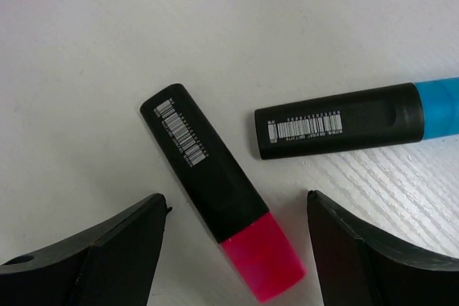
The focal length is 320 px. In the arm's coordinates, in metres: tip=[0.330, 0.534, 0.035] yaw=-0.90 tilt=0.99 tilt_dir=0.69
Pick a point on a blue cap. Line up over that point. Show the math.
Blue cap: pixel (456, 106)
Where the gripper would land: (236, 199)
Error right in the picture ~ 0.092 m
Error up in the picture ~ 0.036 m
Picture right, in the arm's axes = (cos(yaw), sin(yaw)) = (cos(-0.90), sin(-0.90)) = (0.622, -0.783)
Picture up, in the arm's axes = (-sin(yaw), cos(yaw)) = (0.783, 0.622)
Move = error right * picture right + error up * picture up = 0.092 * (0.622, -0.783) + 0.036 * (0.783, 0.622) = (0.085, -0.050) m
Goal = tip + move = (0.330, 0.534) + (0.085, -0.050) = (0.415, 0.484) m
Length of the move = sqrt(0.085**2 + (-0.050)**2) = 0.099 m
Lined up to begin with (within 0.02 m)? 0.099 >= 0.02, so no
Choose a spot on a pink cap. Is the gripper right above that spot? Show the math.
Pink cap: pixel (264, 258)
Where the gripper would land: (236, 199)
Error right in the picture ~ 0.013 m
Error up in the picture ~ -0.026 m
Picture right, in the arm's axes = (cos(yaw), sin(yaw)) = (cos(-0.90), sin(-0.90)) = (0.622, -0.783)
Picture up, in the arm's axes = (-sin(yaw), cos(yaw)) = (0.783, 0.622)
Move = error right * picture right + error up * picture up = 0.013 * (0.622, -0.783) + (-0.026) * (0.783, 0.622) = (-0.012, -0.026) m
Goal = tip + move = (0.330, 0.534) + (-0.012, -0.026) = (0.318, 0.508) m
Length of the move = sqrt((-0.012)**2 + (-0.026)**2) = 0.029 m
Lined up (within 0.02 m)? 0.029 >= 0.02, so no
